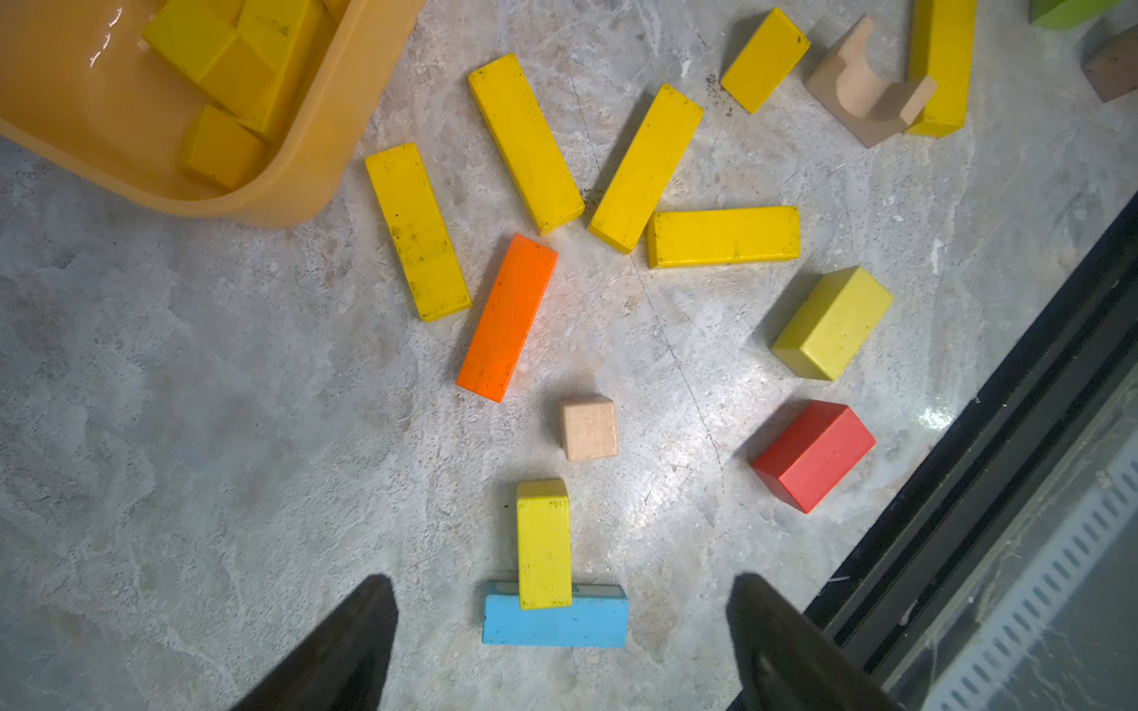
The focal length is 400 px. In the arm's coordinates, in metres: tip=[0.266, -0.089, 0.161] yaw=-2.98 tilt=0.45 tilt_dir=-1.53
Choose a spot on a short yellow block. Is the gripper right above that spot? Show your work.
Short yellow block: pixel (543, 497)
Where the gripper would land: (548, 442)
Gap right in the picture ≈ -0.004 m
Gap up in the picture ≈ -0.022 m
Picture right, in the arm's axes = (cos(yaw), sin(yaw)) = (cos(-2.98), sin(-2.98)) = (-0.987, -0.161)
Picture up, in the arm's axes = (-sin(yaw), cos(yaw)) = (0.161, -0.987)
Move = gap right × picture right + gap up × picture up = -0.004 × (-0.987, -0.161) + (-0.022) × (0.161, -0.987) = (0.000, 0.022) m
New position = tip + move = (0.266, -0.089) + (0.000, 0.022) = (0.266, -0.067) m
Distance to move = √(0.000² + 0.022²) = 0.022 m
Lined up (within 0.02 m)? 0.022 ≥ 0.02, so no
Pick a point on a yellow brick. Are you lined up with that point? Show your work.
Yellow brick: pixel (673, 117)
Where the gripper would land: (548, 442)
Gap right in the picture ≈ 0.074 m
Gap up in the picture ≈ 0.180 m
Picture right, in the arm's axes = (cos(yaw), sin(yaw)) = (cos(-2.98), sin(-2.98)) = (-0.987, -0.161)
Picture up, in the arm's axes = (-sin(yaw), cos(yaw)) = (0.161, -0.987)
Move = gap right × picture right + gap up × picture up = 0.074 × (-0.987, -0.161) + 0.180 × (0.161, -0.987) = (-0.044, -0.190) m
New position = tip + move = (0.266, -0.089) + (-0.044, -0.190) = (0.222, -0.279) m
Distance to move = √((-0.044)² + (-0.190)²) = 0.195 m
Lined up (within 0.02 m)? 0.195 ≥ 0.02, so no
